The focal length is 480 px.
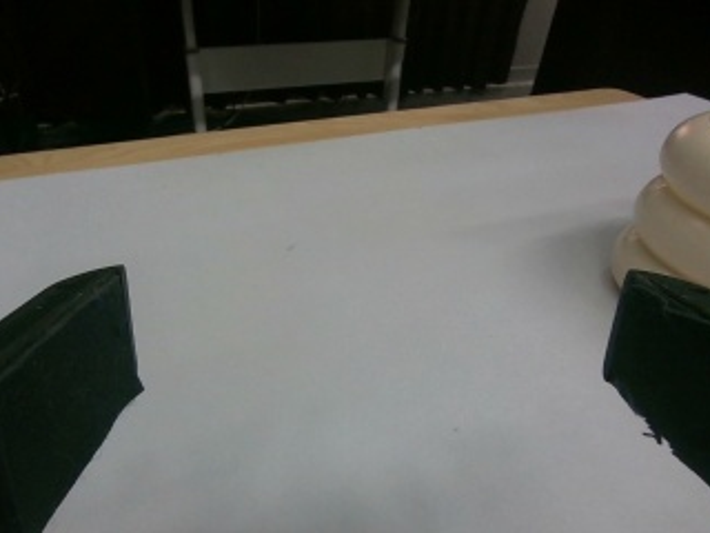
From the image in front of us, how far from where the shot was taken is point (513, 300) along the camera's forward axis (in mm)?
279

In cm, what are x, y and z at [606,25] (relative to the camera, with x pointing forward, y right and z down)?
(118.7, 60.0, -57.6)

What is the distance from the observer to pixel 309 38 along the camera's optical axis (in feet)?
6.170

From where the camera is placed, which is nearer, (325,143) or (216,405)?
(216,405)

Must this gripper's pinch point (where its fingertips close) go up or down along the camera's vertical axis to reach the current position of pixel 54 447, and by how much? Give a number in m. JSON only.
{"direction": "down", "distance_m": 0.018}

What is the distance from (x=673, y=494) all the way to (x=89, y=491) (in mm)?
222

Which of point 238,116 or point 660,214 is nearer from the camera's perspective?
point 660,214

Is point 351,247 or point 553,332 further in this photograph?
point 351,247

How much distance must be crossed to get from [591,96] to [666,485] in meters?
0.610

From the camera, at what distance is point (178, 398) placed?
20.7 cm

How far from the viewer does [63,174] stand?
0.357m

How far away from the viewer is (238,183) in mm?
366

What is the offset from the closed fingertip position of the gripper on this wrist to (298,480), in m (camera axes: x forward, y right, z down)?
(0.069, -0.024, 0.074)

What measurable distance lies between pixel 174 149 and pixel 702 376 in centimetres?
44.6

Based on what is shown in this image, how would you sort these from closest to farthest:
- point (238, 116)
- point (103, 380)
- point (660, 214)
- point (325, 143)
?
1. point (103, 380)
2. point (660, 214)
3. point (325, 143)
4. point (238, 116)

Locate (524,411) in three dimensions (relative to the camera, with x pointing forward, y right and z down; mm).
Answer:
(218, 75, 65)

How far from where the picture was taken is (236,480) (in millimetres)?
180

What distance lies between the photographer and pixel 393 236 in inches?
12.69

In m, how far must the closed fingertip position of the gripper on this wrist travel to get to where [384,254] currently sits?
0.192

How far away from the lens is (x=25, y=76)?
1.589m

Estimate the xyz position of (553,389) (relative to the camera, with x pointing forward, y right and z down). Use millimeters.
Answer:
(230, 92, 57)

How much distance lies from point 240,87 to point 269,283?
1626 millimetres

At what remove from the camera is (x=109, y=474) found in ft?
0.582

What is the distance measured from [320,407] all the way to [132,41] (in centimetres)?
163.4

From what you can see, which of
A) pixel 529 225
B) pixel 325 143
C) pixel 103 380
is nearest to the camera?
pixel 103 380

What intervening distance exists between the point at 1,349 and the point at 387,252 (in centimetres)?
25.7

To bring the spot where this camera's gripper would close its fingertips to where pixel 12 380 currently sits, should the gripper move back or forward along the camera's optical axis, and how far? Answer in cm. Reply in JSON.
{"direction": "back", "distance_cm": 5.7}
